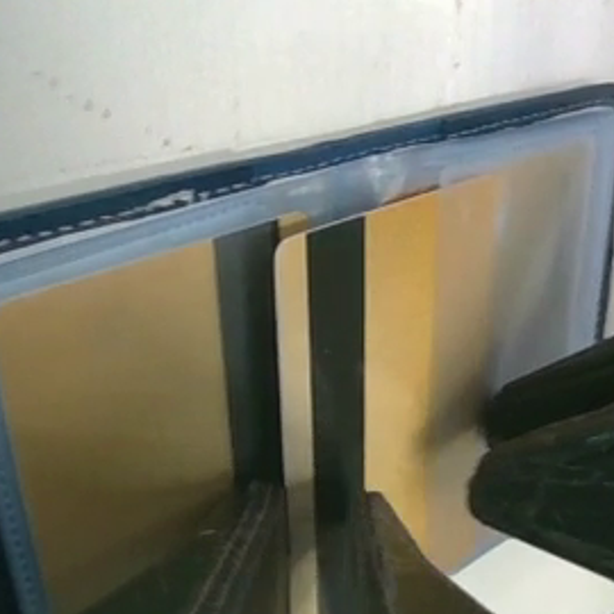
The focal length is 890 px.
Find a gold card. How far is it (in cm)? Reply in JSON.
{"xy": [110, 358], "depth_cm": 12.3}
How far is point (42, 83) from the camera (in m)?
0.11
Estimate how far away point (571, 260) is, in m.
0.19
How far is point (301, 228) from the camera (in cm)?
13.9
